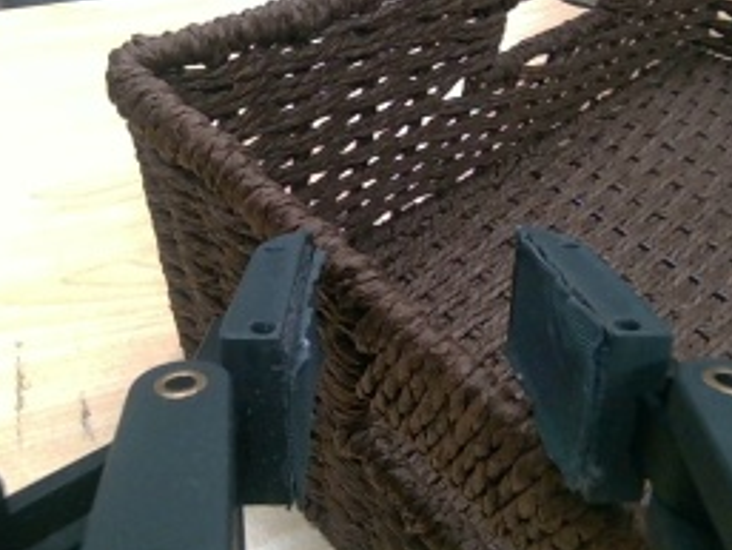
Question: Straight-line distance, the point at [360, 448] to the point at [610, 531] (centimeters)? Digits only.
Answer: 6.7

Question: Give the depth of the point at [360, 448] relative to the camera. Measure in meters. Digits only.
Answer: 0.138

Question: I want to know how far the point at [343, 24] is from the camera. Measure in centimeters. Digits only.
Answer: 19.7

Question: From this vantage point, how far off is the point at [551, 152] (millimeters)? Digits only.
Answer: 296

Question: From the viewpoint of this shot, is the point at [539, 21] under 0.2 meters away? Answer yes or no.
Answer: No

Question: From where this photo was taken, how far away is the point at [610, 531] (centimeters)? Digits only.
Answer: 8.1

